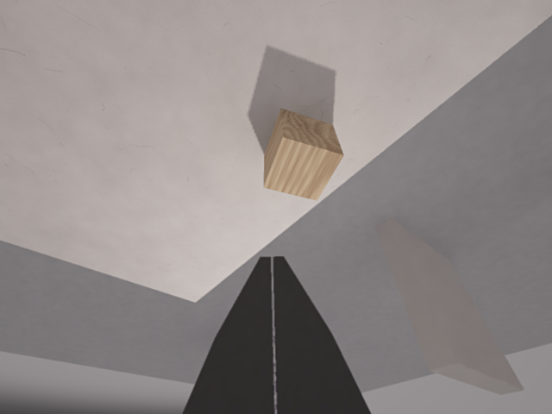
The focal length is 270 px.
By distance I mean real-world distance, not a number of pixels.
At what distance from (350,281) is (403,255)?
29.34 inches

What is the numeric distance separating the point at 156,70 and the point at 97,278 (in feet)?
7.432

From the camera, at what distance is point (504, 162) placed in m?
1.350

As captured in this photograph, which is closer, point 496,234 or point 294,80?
point 294,80

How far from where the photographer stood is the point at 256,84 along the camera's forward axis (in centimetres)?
19.8

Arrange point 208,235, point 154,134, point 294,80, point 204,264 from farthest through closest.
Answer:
point 204,264 > point 208,235 > point 154,134 > point 294,80

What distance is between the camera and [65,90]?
0.198 m

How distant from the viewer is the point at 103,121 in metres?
0.215

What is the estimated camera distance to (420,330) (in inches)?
47.10

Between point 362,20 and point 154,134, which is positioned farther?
point 154,134

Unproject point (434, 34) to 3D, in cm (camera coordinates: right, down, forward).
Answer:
(10.4, -11.3, 17.9)

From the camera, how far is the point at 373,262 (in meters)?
1.925

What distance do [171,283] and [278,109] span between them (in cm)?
29.2

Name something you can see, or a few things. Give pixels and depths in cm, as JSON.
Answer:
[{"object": "block", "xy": [301, 155], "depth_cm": 18.8}]

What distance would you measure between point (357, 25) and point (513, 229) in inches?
83.40

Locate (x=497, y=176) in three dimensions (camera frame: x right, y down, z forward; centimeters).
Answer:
(114.6, -15.9, 140.9)

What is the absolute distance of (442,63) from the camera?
0.626 feet

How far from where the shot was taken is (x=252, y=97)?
20.4 centimetres
